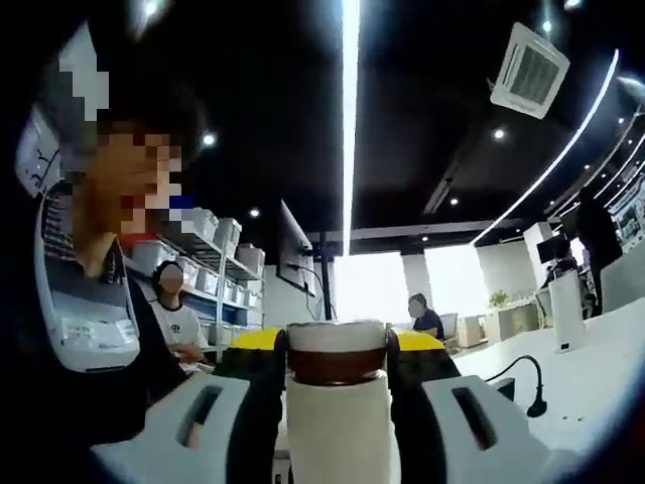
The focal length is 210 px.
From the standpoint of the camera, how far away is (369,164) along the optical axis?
2.78 metres

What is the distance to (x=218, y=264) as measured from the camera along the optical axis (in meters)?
2.37

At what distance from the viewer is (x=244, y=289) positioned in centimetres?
266.2

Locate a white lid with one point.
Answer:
(336, 338)

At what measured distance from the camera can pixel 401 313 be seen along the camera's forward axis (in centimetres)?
413.5

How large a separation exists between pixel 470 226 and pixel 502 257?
1591 millimetres

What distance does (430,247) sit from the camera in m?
4.83

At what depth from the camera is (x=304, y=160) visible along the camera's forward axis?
2.64 meters

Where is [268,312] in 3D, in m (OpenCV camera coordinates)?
(-1.383, 1.637, 4.187)

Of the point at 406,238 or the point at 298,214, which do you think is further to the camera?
the point at 406,238

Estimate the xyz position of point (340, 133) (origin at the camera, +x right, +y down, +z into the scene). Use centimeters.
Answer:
(7.6, -117.5, 227.3)

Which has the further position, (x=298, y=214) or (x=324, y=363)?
(x=298, y=214)

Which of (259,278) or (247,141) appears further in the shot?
(259,278)

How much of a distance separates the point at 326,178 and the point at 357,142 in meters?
0.74

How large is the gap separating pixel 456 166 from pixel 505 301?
8.784 feet

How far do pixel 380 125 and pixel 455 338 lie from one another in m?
2.74

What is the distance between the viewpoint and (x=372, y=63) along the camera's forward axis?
1.49 m

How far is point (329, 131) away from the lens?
7.354ft
